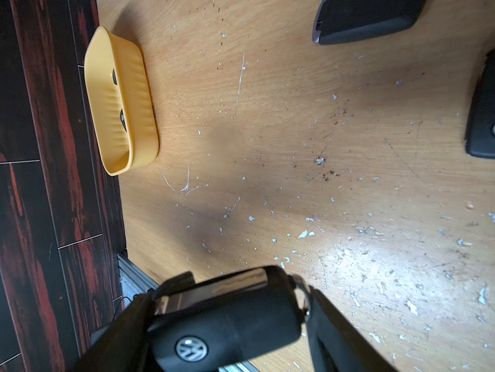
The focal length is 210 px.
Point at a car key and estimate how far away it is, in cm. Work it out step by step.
Pixel: (235, 316)
Opposite edges: (150, 345), (295, 297)
Size in pixels = sqrt((295 - 150)^2 + (345 - 297)^2) = 153 px
Physical size: about 5.8 cm
Depth = focal length * physical size / size in pixels = 210 * 5.8 / 153 = 8.0 cm
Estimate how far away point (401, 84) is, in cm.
16.4
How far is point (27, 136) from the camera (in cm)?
50.1
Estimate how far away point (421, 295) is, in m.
0.18
